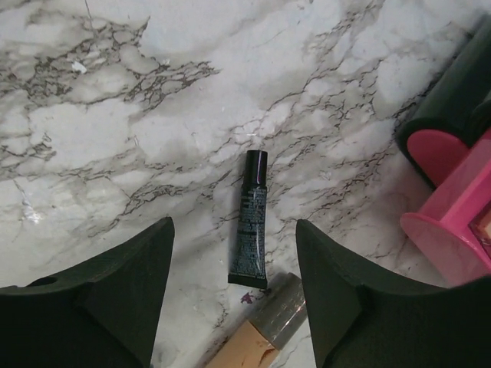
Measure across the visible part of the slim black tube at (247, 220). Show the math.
Actual size ≈ 9.6 cm
Edge pixels: (247, 152), (247, 285)
Apparent size = 285 - 152 = 133 px
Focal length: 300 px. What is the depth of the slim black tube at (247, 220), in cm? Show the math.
Distance from the camera = focal length * actual size / apparent size = 300 * 9.6 / 133 = 21.7 cm
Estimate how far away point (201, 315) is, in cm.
21.5
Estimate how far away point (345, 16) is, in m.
0.26
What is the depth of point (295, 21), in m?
0.24
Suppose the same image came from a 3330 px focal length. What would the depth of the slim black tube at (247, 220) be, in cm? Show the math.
Distance from the camera = focal length * actual size / apparent size = 3330 * 9.6 / 133 = 240.4 cm
